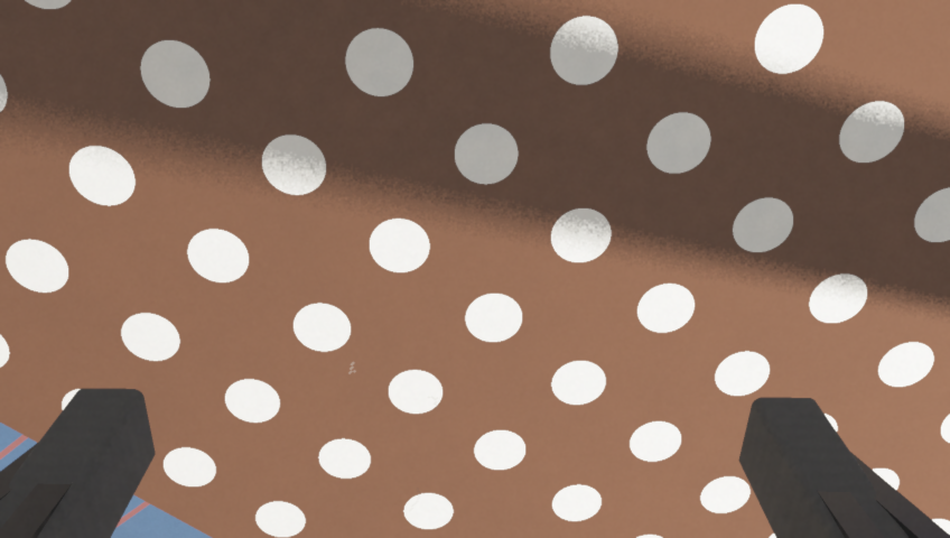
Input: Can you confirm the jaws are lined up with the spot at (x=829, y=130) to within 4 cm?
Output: No
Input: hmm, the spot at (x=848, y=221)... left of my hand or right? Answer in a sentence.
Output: Relative to the end effector, the spot at (x=848, y=221) falls on the right.
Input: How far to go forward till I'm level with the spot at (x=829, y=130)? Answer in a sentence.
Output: Looking down the gripper's axis, the fingertips are behind the spot at (x=829, y=130) by 11.7 cm.
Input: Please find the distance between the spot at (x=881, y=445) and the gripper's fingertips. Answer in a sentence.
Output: The gap from the gripper tips to the spot at (x=881, y=445) is around 20.9 cm.
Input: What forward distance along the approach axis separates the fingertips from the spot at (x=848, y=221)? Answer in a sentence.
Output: The remaining forward travel before the fingers are even with the spot at (x=848, y=221) is 11.8 cm.
